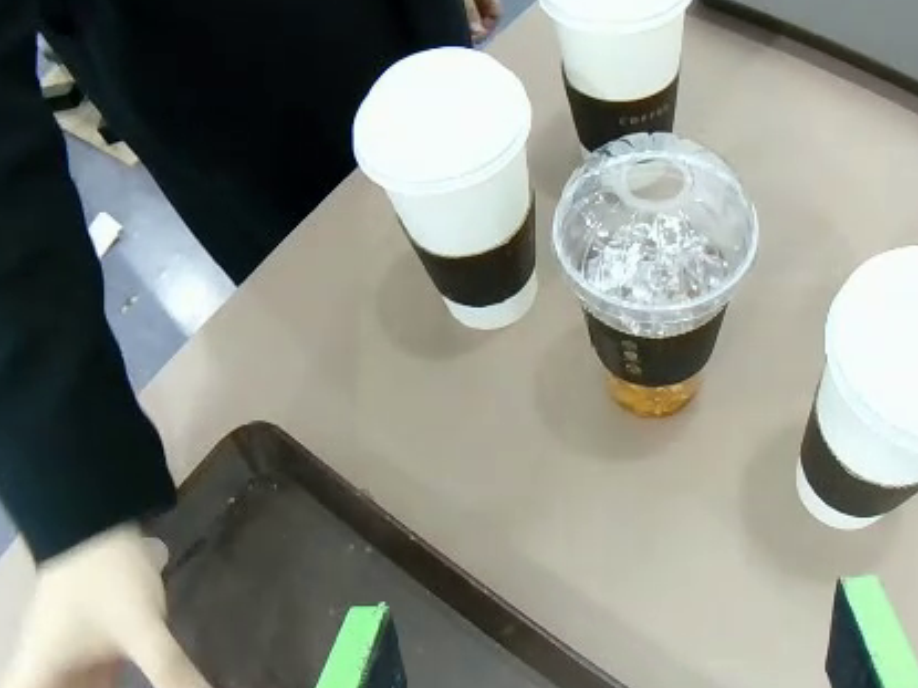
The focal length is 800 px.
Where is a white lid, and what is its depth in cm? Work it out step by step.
Location: (443, 120)
Endpoints: (355, 121), (529, 121)
Apparent size = 529 - 355 = 174 px
True size ≈ 8.7 cm
Depth = focal length * true size / apparent size = 800 * 8.7 / 174 = 40.0 cm
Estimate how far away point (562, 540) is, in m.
0.438
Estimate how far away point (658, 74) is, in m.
0.449
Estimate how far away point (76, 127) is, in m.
2.089
